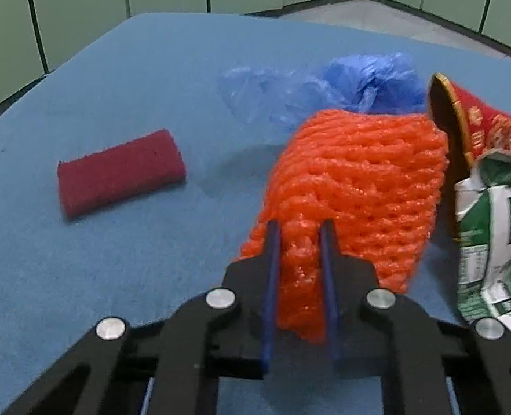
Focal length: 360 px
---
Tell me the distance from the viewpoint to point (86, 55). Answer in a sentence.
The distance between the lens and point (86, 55) is 36.2 centimeters.
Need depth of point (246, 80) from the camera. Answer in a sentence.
Point (246, 80) has a depth from the camera of 19.6 centimeters.
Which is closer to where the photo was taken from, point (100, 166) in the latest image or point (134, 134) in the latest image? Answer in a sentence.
Between point (100, 166) in the latest image and point (134, 134) in the latest image, the one closer to the camera is point (100, 166) in the latest image.
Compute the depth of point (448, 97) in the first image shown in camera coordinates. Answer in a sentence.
The camera sees point (448, 97) in the first image shown at a depth of 16.2 centimeters.
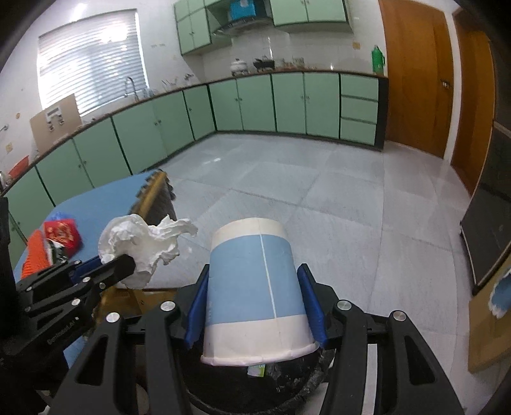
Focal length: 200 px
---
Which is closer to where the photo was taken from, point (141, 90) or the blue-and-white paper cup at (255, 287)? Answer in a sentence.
Of point (141, 90) and the blue-and-white paper cup at (255, 287), the shallower in depth is the blue-and-white paper cup at (255, 287).
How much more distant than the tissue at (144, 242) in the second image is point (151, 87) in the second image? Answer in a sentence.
Point (151, 87) in the second image sits deeper in the scene than the tissue at (144, 242) in the second image, by 174.1 centimeters.
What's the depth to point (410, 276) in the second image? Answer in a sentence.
From where the picture was taken, point (410, 276) in the second image is about 63.2 centimeters away.
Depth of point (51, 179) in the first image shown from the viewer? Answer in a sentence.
In camera coordinates, point (51, 179) in the first image shown has a depth of 22.3 centimeters.
